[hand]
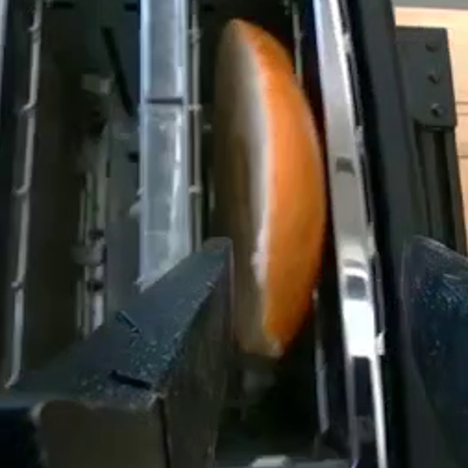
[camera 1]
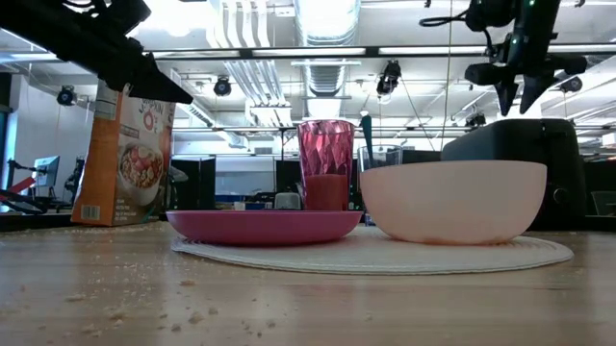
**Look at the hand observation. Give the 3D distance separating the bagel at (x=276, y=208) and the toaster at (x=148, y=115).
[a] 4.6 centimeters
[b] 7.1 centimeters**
[a]

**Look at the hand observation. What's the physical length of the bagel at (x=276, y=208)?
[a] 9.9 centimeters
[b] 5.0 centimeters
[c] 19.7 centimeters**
[a]

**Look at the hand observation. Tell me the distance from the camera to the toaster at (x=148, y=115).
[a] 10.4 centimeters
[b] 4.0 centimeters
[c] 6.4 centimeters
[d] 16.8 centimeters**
[d]

